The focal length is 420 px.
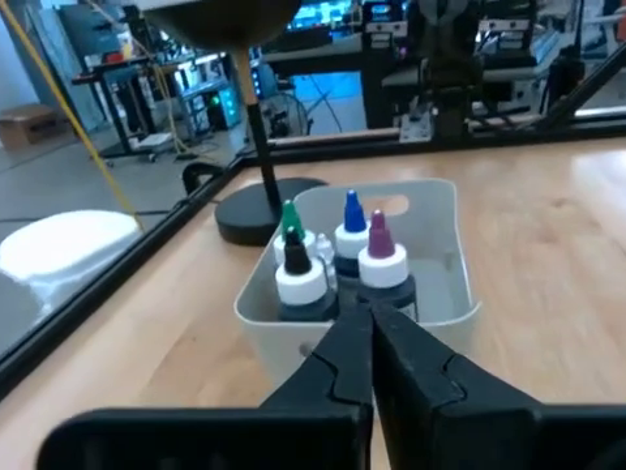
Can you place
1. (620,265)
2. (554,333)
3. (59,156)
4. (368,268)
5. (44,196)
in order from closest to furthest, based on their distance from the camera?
(368,268) → (554,333) → (620,265) → (44,196) → (59,156)

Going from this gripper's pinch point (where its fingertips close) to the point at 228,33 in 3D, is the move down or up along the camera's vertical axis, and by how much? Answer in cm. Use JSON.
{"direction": "up", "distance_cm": 21.3}

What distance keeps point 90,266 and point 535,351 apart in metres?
1.116

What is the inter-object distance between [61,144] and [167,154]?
1.983m

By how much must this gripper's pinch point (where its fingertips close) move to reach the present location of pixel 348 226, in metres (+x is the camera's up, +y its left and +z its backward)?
(0.025, -0.009, -0.150)

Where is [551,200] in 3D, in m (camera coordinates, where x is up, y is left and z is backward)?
(0.039, -0.271, -0.470)

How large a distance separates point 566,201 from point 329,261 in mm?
344

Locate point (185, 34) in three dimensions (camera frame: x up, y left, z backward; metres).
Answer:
(0.190, 0.120, -0.404)

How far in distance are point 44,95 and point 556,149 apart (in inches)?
259.77

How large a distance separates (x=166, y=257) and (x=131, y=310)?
0.321 ft

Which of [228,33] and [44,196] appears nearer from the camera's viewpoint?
[228,33]

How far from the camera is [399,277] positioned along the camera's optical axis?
23.3 cm

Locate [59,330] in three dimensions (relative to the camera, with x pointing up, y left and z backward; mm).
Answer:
(-87, 231, -388)

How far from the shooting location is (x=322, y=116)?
3.415 metres

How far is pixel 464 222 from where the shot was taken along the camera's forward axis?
46.0 centimetres

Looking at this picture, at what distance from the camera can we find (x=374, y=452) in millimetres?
239

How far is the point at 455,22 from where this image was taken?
0.444 meters

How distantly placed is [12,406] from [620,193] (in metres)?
0.613

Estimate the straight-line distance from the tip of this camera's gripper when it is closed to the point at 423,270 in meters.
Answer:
0.285

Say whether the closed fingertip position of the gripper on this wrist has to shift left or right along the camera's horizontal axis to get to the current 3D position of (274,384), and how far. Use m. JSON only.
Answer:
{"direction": "left", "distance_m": 0.037}

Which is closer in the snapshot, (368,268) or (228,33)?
(368,268)

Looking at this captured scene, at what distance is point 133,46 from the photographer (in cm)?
403.5

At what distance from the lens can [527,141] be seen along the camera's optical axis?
0.642 metres

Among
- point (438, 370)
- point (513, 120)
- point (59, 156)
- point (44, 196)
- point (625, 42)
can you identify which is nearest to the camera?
point (438, 370)

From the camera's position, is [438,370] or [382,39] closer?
[438,370]

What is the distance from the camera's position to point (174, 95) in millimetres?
4530

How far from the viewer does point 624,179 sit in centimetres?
48.9
